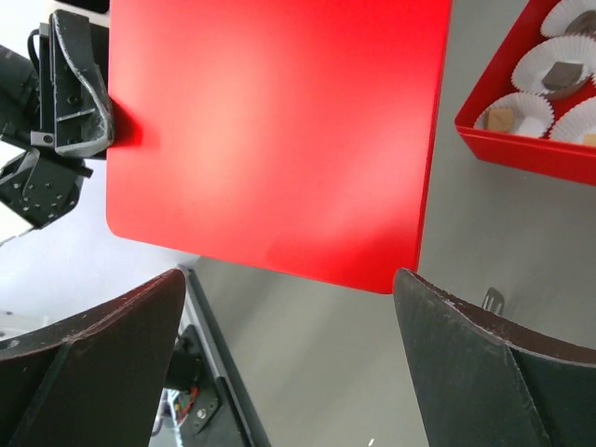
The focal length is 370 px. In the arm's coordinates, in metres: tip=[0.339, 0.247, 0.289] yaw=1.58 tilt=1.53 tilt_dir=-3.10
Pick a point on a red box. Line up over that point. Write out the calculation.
Red box: at (555, 158)
Going straight down, the gripper lands at: (504, 391)
Offset right in the picture ≈ 0.116 m
Offset up in the picture ≈ 0.169 m
Picture right, in the arm's axes = (cos(yaw), sin(yaw)) = (cos(1.58), sin(1.58)) = (-0.009, 1.000)
Picture up, in the arm's axes = (-sin(yaw), cos(yaw)) = (-1.000, -0.009)
Move = offset right × picture right + offset up × picture up = 0.116 × (-0.009, 1.000) + 0.169 × (-1.000, -0.009) = (-0.170, 0.114) m
Target = tip + move = (0.339, 0.247) + (-0.170, 0.114) = (0.169, 0.361) m
Distance to move = √((-0.170)² + 0.114²) = 0.205 m
Lined up already (within 0.02 m)? 0.205 ≥ 0.02, so no
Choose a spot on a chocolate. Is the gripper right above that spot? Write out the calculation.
Chocolate: at (563, 74)
Going straight down, the gripper lands at: (504, 391)
Offset right in the picture ≈ 0.161 m
Offset up in the picture ≈ 0.274 m
Picture right, in the arm's axes = (cos(yaw), sin(yaw)) = (cos(1.58), sin(1.58)) = (-0.009, 1.000)
Picture up, in the arm's axes = (-sin(yaw), cos(yaw)) = (-1.000, -0.009)
Move = offset right × picture right + offset up × picture up = 0.161 × (-0.009, 1.000) + 0.274 × (-1.000, -0.009) = (-0.275, 0.159) m
Target = tip + move = (0.339, 0.247) + (-0.275, 0.159) = (0.064, 0.406) m
Distance to move = √((-0.275)² + 0.159²) = 0.318 m
Lined up (within 0.02 m)? 0.318 ≥ 0.02, so no
